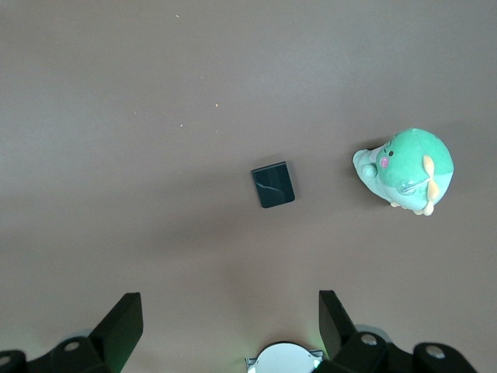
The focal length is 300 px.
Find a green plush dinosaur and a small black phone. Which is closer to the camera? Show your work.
Green plush dinosaur: at (403, 170), depth ≈ 43.2 cm
Small black phone: at (272, 185), depth ≈ 61.6 cm
Compare the depths: 43.2 < 61.6
Closer: green plush dinosaur
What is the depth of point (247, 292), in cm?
68.8
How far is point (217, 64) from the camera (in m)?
0.578
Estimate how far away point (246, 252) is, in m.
0.665
